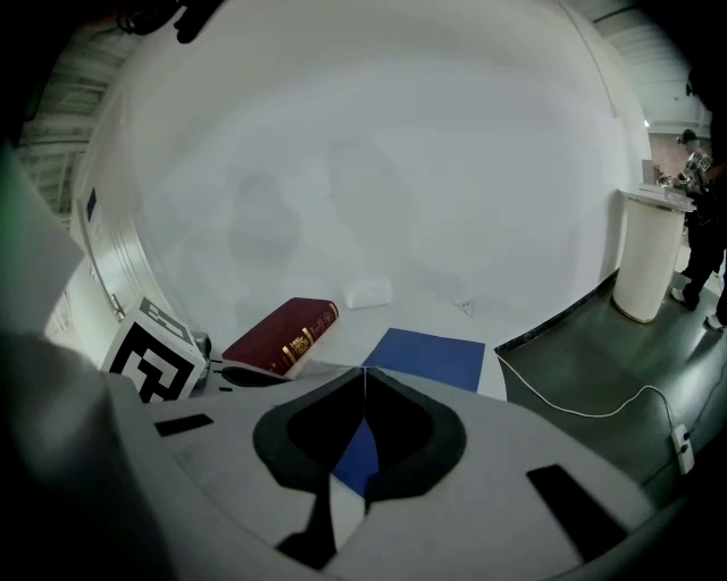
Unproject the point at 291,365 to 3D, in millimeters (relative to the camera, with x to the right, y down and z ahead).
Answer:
(-129, 141, 270)

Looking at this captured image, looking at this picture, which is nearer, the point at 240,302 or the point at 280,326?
the point at 280,326

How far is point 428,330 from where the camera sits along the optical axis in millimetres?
260

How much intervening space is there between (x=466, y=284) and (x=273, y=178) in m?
0.730

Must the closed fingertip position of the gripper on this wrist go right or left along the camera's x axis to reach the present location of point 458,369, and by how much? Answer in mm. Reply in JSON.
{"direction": "right", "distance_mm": 120}

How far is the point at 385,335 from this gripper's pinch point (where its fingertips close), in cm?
18.3

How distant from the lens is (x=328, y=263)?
0.533 meters

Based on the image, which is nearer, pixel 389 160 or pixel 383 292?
pixel 383 292

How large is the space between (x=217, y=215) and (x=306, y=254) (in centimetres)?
34.7

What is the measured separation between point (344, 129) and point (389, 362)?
57.4 cm

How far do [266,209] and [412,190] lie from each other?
44.3 cm

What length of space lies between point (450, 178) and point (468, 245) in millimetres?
226

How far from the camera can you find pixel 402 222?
0.493 meters

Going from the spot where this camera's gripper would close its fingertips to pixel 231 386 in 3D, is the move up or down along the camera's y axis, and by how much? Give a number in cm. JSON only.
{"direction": "down", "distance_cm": 4.3}

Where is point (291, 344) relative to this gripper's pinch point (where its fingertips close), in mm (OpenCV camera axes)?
(-119, 48, 164)

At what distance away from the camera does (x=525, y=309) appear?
64.2 centimetres

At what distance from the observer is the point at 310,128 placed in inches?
14.77

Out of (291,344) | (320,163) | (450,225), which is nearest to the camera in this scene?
(291,344)

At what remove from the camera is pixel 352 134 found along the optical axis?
38.9cm

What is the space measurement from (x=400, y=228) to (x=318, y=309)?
0.337m

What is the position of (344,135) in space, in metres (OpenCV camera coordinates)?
(-0.057, -0.420, 0.390)

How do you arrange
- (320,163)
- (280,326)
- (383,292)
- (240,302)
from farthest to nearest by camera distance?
(240,302), (320,163), (383,292), (280,326)

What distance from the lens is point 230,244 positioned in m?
0.488

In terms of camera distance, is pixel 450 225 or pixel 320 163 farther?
pixel 450 225

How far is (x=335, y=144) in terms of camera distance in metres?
0.399

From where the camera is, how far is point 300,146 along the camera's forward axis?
1.297ft

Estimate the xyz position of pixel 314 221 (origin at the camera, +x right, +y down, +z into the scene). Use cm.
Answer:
(-15.2, -18.9, 48.2)
